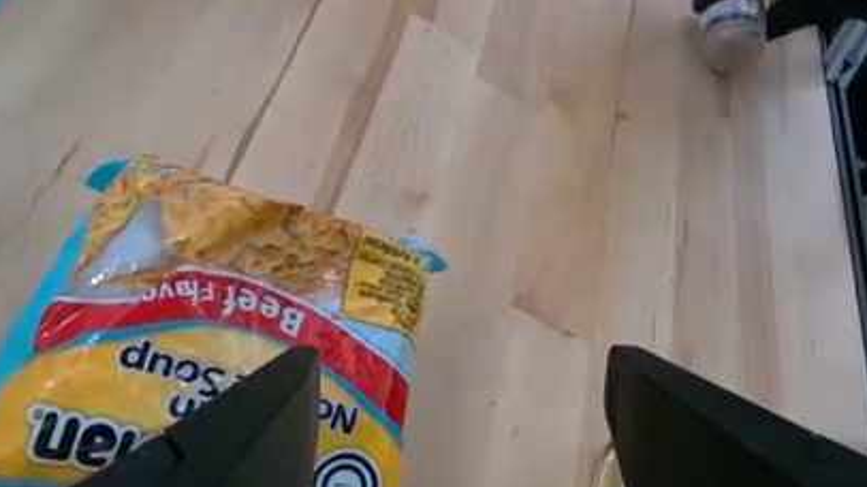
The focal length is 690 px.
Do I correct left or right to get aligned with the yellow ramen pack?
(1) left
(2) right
(1)
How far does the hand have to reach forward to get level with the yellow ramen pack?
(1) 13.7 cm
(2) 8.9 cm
(2)
